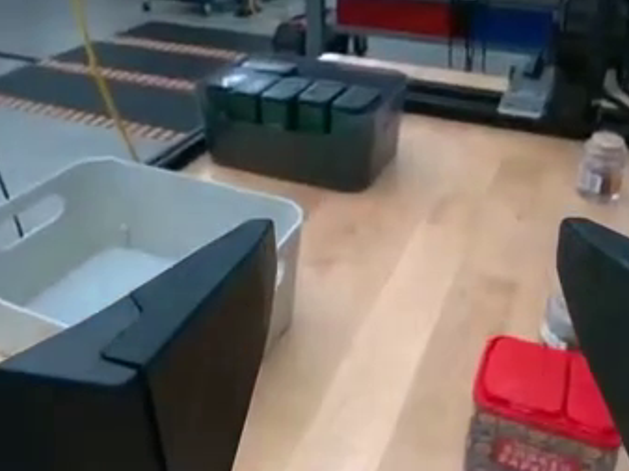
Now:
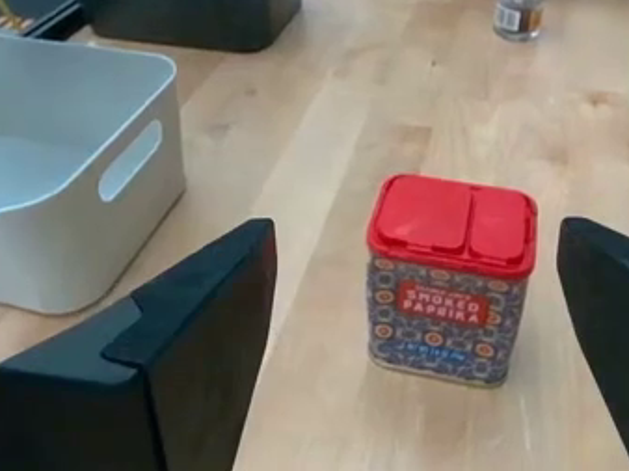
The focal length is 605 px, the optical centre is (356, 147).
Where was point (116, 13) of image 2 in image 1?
[235, 146]
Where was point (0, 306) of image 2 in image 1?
hidden
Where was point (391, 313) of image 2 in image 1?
[488, 465]
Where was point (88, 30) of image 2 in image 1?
[208, 157]
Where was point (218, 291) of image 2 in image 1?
on the gripper
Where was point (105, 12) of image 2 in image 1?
[225, 143]
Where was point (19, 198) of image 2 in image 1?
hidden
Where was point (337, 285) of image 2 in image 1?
[430, 429]
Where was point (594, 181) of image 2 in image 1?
out of view
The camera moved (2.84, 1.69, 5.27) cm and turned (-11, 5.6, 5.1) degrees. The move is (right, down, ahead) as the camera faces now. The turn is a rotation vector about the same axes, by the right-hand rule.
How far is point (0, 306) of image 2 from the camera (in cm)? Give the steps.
In image 1: hidden, so can't triangulate
Depth ≈ 30.9 cm
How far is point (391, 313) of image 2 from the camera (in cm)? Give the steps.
In image 1: (488, 465)
Lens distortion: small
Corrected for the turn = (488, 465) rotated by (11, -5.6, -5.1) degrees = (440, 316)
Shift in x = 440 - 391 = 49 px
Pixels from centre = 440 - 356 = 84 px
Depth = (focal length · move right - pixels from centre · move ahead) / shift = (605 · 2.84 - 84 · 5.27) / 49 = (1718.2 - 442.68) / 49 = 1275.52 / 49 = 26.0 cm
